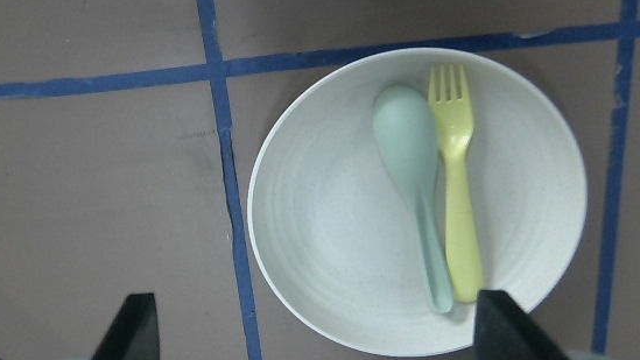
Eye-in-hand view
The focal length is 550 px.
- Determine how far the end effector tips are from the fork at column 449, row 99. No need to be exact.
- around 0.19 metres
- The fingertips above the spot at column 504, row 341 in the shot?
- yes
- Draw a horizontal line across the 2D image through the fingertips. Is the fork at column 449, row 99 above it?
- yes
